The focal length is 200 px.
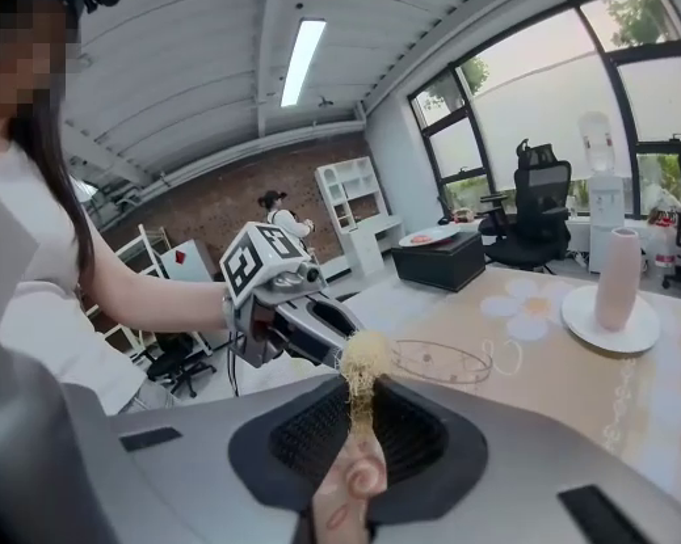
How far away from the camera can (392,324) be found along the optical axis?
365mm

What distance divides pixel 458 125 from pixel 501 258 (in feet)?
6.988

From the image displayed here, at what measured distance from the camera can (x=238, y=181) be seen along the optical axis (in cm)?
280.8

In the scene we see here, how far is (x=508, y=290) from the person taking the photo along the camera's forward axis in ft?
0.976

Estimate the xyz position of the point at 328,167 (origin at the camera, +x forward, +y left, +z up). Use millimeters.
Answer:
(3013, 217, 1693)

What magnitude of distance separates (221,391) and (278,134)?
332.9cm

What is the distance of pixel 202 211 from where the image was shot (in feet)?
8.849

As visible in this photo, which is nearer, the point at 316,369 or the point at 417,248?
the point at 316,369

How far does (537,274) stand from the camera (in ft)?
0.951

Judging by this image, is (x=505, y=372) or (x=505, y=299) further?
(x=505, y=299)

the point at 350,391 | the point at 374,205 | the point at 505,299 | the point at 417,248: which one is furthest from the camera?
the point at 374,205

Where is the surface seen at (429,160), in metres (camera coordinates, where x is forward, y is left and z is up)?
(2.655, -1.342, 1.753)

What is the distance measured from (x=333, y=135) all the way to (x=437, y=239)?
11.875ft

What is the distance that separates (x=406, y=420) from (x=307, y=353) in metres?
0.125

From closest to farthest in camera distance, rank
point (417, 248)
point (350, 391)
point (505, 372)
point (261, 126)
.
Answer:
point (350, 391) → point (505, 372) → point (417, 248) → point (261, 126)

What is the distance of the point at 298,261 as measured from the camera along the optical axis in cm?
23.1

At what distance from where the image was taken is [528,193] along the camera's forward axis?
1.132 m

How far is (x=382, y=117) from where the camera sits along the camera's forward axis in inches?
107.68

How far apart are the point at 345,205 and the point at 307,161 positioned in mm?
979

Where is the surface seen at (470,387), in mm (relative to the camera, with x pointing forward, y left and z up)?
(179, -147, -135)

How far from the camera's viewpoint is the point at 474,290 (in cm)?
35.0

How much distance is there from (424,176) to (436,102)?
3.615 ft

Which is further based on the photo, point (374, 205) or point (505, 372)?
point (374, 205)
